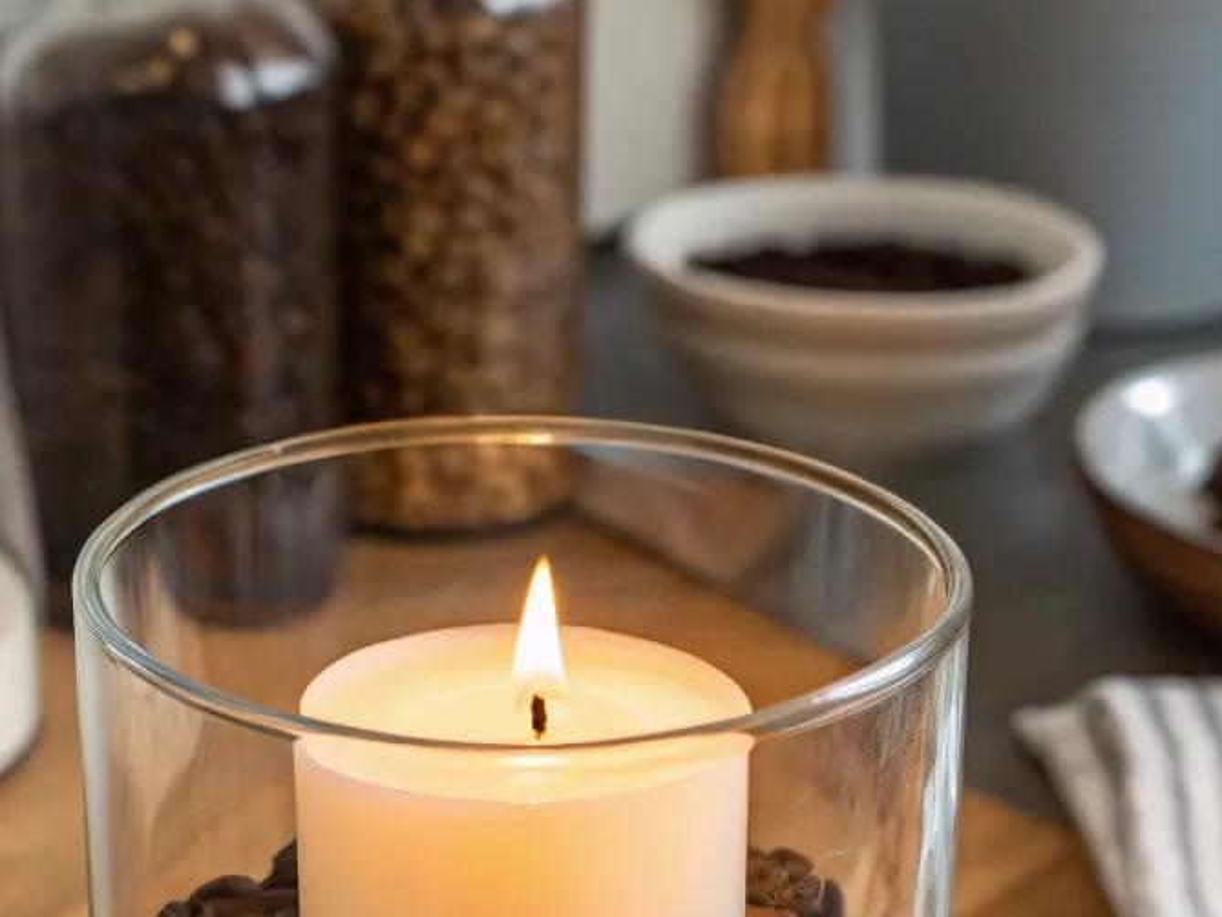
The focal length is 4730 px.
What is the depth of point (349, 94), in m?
1.234
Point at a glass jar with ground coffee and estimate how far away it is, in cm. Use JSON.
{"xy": [444, 108], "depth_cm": 123.6}
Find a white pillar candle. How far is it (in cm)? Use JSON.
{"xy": [523, 866], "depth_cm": 79.4}
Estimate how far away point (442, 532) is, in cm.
91.3
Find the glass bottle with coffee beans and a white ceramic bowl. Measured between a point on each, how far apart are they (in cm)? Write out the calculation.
Glass bottle with coffee beans: pixel (161, 187), depth ~ 116.6 cm
White ceramic bowl: pixel (861, 333), depth ~ 128.1 cm
Difference across the image ~ 18.5 cm
Depth difference = 128.1 - 116.6 = 11.5 cm
Total distance = sqrt(difference across the image**2 + depth difference**2) = sqrt(18.5**2 + 11.5**2) = 21.8 cm
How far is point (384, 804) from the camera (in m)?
0.793
